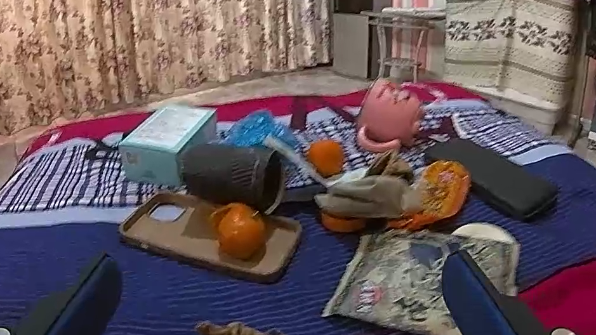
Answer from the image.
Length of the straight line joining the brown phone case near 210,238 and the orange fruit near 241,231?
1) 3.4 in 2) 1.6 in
2)
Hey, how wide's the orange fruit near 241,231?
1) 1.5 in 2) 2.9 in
1)
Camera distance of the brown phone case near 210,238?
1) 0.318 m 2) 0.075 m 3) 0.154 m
1)
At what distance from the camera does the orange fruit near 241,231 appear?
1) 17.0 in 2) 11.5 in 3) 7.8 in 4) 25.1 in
2)
